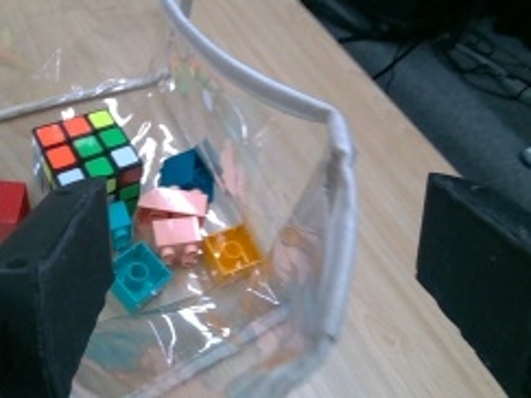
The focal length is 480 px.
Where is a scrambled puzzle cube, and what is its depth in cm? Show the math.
Position in the image: (84, 145)
Edge pixels: (45, 179), (135, 153)
Apparent span = √((135 - 45)² + (179 - 153)²) = 94 px
True span ≈ 5.9 cm
Depth = focal length × true span / apparent span = 480 × 5.9 / 94 = 30.1 cm
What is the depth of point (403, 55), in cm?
172.9
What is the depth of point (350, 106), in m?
0.486
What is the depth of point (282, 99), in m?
0.173
